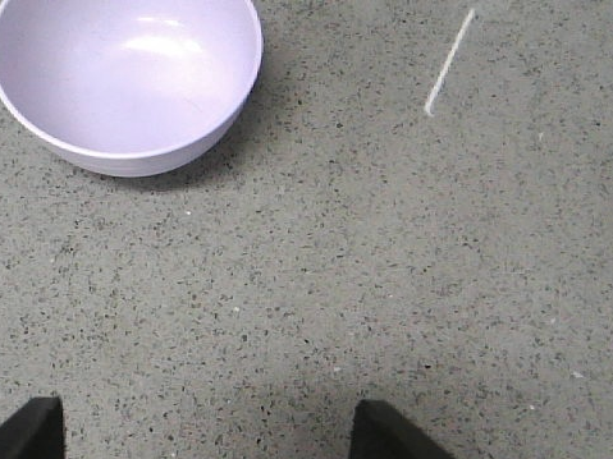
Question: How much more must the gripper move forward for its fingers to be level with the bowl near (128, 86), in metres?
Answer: 0.274 m

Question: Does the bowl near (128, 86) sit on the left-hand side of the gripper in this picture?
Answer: yes

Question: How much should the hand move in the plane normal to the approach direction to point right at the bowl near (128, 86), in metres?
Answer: left: 0.045 m; up: 0.048 m

